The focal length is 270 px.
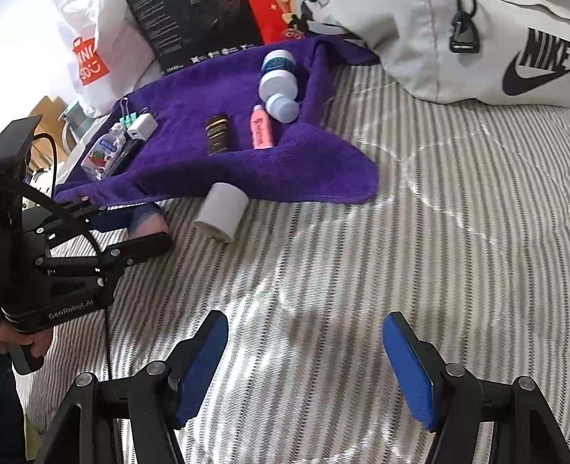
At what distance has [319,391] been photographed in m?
0.121

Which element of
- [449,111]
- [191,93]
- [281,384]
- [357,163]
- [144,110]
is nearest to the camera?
[281,384]

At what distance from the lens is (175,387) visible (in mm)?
66

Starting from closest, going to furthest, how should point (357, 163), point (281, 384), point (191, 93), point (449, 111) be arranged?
point (281, 384) < point (357, 163) < point (449, 111) < point (191, 93)

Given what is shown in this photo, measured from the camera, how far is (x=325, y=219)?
0.171 m

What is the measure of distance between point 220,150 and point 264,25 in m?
0.237

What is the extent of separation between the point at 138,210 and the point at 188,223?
0.154ft

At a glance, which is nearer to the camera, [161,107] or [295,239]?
[295,239]

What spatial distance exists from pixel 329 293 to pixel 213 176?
0.372ft

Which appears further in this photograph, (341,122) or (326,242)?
(341,122)

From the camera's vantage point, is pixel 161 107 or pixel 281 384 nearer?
pixel 281 384

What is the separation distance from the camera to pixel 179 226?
0.678 feet

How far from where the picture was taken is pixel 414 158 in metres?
0.178

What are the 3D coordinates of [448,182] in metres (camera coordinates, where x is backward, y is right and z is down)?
(-0.161, 0.114, -0.036)

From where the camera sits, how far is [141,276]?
19.3 cm

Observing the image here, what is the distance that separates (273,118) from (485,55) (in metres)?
0.202

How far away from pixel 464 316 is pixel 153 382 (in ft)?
0.490

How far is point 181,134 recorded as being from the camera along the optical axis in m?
0.272

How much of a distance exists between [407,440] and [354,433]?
2.9 cm

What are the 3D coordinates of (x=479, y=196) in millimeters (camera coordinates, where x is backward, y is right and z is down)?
(-149, 134, -27)

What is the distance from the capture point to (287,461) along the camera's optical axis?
105mm

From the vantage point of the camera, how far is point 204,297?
0.551 ft

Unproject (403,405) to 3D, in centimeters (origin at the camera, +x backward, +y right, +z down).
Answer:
(-10.5, 5.9, 8.8)
